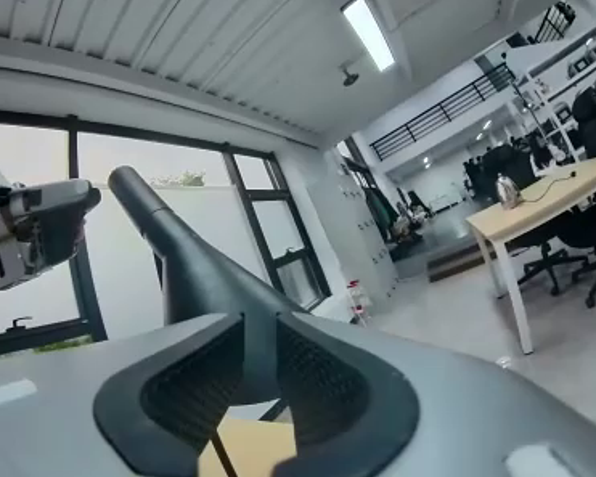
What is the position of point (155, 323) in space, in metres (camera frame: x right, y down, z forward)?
(-0.950, 0.618, 1.478)

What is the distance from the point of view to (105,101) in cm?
126.4

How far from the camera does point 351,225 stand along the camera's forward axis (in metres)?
2.897

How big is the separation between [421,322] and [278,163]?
262.1 cm

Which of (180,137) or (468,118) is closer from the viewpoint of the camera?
(180,137)

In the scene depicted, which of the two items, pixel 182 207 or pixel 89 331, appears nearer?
pixel 89 331

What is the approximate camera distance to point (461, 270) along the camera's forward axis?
292.5 cm

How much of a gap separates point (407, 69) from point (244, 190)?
276.4 cm

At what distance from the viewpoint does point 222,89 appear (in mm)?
2075

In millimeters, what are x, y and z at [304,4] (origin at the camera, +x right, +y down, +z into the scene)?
(123, -1897, 1440)

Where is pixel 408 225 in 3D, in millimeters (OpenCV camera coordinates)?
(2689, -254, 5760)

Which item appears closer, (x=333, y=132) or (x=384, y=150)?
(x=333, y=132)

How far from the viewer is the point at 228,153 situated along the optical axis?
2600 millimetres

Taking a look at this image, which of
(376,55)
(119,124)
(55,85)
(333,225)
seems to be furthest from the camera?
(333,225)

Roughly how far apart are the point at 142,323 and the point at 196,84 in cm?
211.1

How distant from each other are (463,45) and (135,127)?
4.658 meters

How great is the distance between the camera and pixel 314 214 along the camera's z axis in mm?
3162

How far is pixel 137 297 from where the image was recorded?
1431mm

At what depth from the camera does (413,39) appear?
228.1 cm

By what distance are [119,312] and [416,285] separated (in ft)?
11.126

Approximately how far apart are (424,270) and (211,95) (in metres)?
3.782

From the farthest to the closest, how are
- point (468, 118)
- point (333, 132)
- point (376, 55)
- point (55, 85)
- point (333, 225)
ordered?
point (468, 118)
point (333, 132)
point (333, 225)
point (376, 55)
point (55, 85)

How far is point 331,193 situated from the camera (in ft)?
9.677
